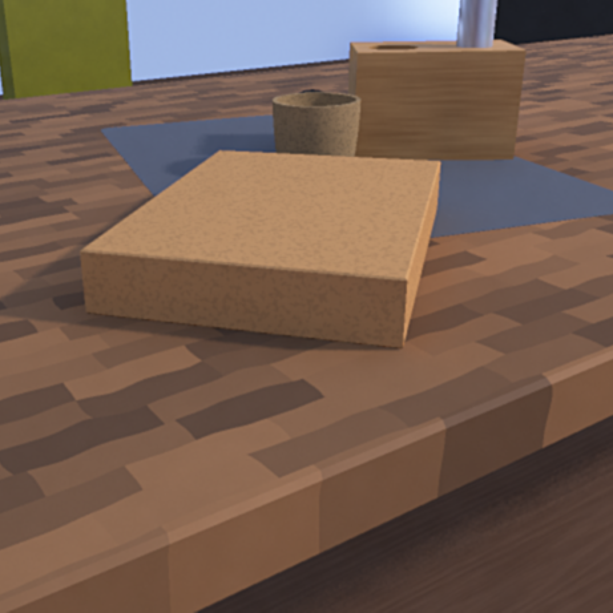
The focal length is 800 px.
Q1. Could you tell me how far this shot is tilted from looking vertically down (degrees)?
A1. about 66 degrees

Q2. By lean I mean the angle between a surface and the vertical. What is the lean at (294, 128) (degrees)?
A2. about 4 degrees

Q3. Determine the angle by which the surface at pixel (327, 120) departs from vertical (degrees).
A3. about 3 degrees

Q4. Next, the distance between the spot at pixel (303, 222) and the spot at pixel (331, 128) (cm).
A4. about 17.4 cm

